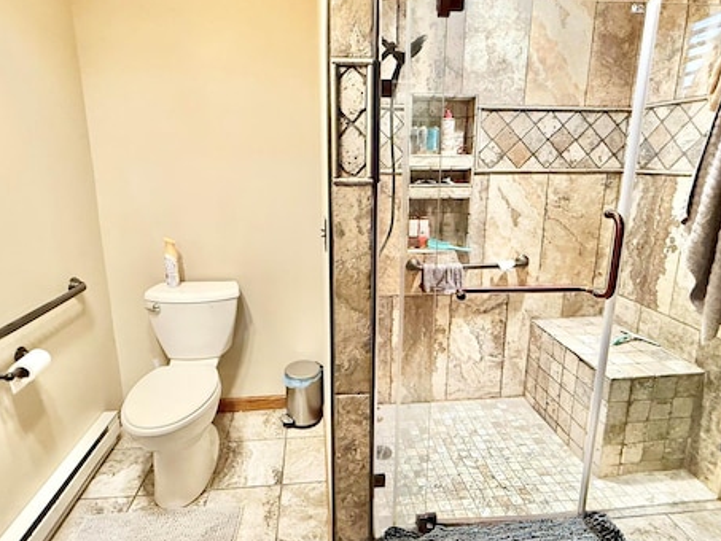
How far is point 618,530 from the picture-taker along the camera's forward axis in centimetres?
162

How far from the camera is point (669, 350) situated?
198cm

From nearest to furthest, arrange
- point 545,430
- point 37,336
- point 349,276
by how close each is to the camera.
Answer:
point 349,276, point 37,336, point 545,430

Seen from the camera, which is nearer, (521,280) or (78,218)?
(78,218)

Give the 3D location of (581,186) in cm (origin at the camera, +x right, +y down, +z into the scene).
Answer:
(115, -45, 218)

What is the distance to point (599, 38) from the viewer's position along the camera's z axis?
6.51 ft

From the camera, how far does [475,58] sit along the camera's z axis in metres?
1.98

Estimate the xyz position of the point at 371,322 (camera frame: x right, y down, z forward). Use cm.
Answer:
(3, 15, 123)

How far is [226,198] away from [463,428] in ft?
5.52

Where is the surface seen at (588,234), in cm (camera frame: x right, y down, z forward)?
(120, -20, 221)

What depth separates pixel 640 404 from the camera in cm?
183

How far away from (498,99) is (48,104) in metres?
1.99

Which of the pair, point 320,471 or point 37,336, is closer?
point 37,336

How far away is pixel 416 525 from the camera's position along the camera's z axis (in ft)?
5.32

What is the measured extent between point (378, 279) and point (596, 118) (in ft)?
5.39

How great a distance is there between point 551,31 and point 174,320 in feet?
7.47

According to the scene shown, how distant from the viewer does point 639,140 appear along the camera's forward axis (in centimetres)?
140

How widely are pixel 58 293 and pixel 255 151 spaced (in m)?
1.03

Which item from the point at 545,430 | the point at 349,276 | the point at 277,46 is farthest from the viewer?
the point at 545,430

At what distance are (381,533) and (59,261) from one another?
1652 millimetres

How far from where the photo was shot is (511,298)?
7.56ft

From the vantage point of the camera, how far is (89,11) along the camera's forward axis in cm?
173

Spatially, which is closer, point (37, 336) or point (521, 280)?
point (37, 336)
